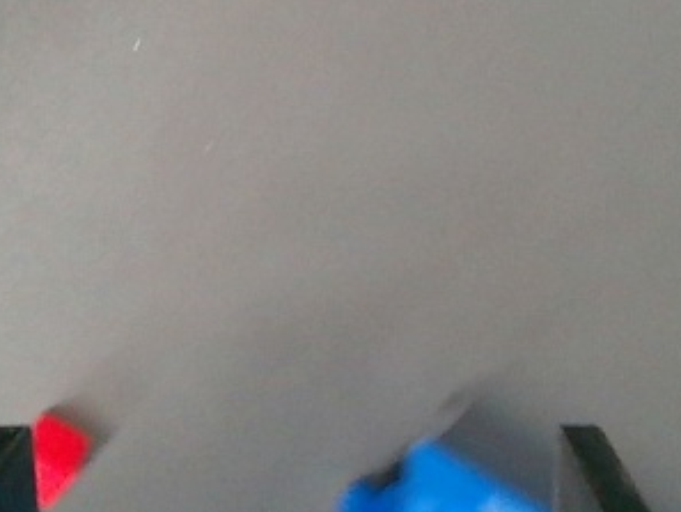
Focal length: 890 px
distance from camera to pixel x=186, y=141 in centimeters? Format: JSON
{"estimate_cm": 51.3}
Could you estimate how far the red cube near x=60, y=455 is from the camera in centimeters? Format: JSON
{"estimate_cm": 59.5}
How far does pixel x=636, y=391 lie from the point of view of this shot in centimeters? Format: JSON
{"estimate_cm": 57.9}
